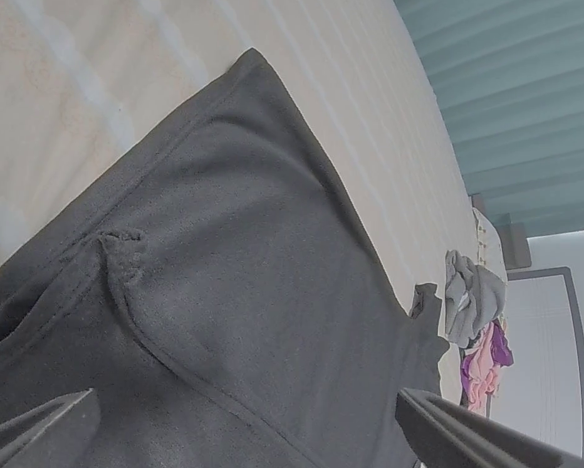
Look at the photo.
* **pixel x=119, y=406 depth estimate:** 11.9 cm
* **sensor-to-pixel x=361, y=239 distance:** 32.1 cm
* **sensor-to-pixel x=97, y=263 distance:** 12.1 cm
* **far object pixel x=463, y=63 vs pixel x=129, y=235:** Pixel x=463, y=63
